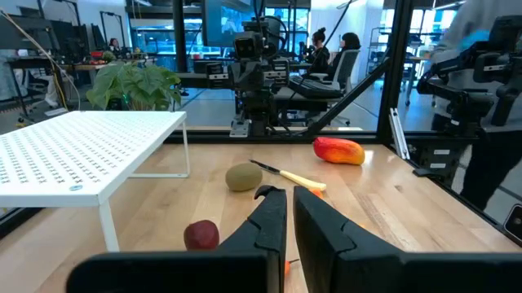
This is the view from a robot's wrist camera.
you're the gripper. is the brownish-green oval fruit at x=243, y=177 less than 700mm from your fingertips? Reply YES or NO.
YES
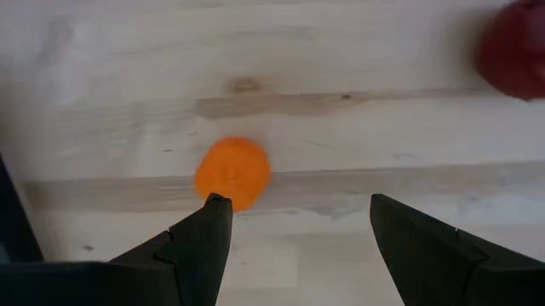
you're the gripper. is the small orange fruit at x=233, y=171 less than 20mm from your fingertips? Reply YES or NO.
NO
